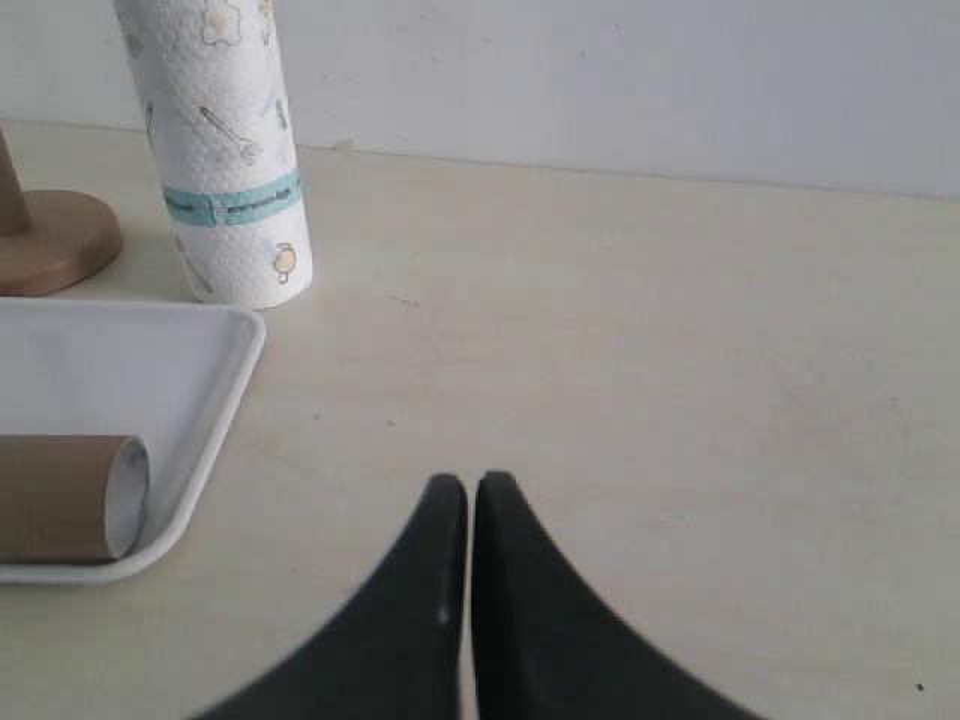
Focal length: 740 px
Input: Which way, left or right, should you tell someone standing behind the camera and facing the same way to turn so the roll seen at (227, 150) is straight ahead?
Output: Left
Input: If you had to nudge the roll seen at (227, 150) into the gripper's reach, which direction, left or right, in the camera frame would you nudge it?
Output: Right
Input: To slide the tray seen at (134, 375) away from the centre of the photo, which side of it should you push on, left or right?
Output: Right
